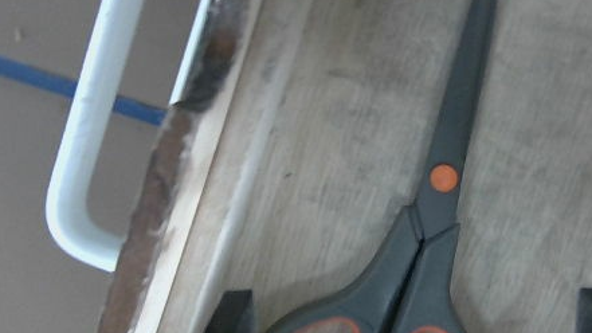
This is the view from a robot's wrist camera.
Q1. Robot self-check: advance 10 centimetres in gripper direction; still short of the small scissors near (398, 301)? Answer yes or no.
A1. No

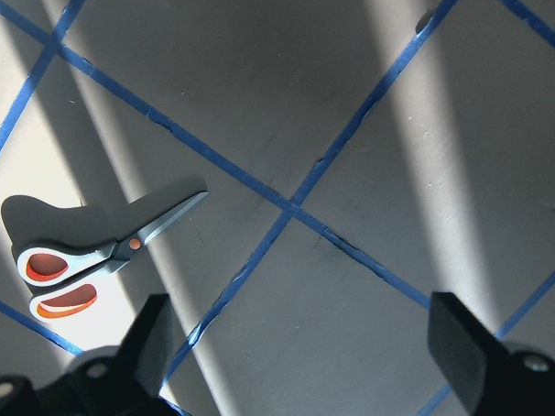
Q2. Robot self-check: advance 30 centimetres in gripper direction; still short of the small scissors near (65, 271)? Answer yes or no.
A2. No

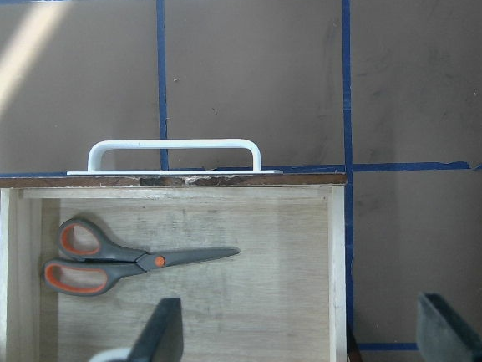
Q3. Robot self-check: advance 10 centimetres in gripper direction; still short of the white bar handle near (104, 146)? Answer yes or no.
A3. Yes

